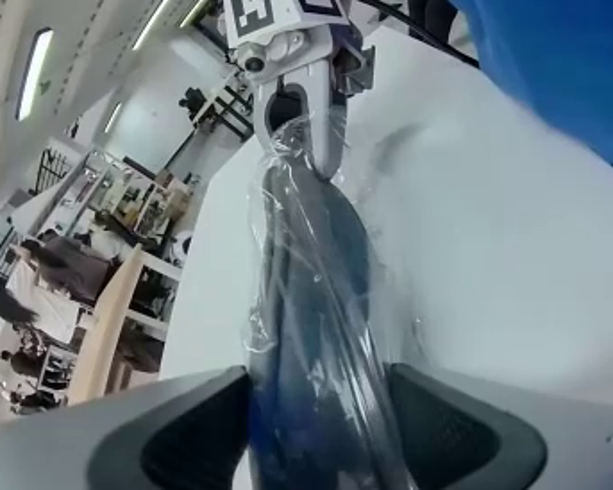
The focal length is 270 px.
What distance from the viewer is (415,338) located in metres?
0.188

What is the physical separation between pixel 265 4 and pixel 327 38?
0.188ft

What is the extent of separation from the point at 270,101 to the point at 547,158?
9.79 inches

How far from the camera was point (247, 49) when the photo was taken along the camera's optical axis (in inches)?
7.95

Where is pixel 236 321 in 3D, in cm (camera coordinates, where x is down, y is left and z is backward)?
(10.8, 9.9, -36.9)

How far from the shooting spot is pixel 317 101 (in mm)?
201

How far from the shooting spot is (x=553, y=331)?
125 millimetres

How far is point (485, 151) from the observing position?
0.697 ft

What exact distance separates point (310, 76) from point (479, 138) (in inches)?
6.71

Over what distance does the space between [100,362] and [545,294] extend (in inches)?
56.03

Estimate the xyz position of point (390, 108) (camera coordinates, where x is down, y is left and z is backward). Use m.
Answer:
(-0.193, -0.118, -0.344)

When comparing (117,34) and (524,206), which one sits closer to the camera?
(524,206)

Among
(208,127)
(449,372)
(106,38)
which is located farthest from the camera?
(208,127)

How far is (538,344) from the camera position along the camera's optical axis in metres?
0.128

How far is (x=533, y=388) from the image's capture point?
0.120 m

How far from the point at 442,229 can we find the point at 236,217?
0.439 meters

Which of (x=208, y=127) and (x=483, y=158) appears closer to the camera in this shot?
(x=483, y=158)

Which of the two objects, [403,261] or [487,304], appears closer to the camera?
[487,304]

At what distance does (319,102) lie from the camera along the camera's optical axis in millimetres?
201

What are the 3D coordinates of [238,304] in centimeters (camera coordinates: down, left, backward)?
(8.8, 10.0, -38.7)

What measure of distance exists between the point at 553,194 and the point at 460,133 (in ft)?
0.389

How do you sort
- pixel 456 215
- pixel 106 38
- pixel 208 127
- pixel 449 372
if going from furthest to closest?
1. pixel 208 127
2. pixel 106 38
3. pixel 456 215
4. pixel 449 372

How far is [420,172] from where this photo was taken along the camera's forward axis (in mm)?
257
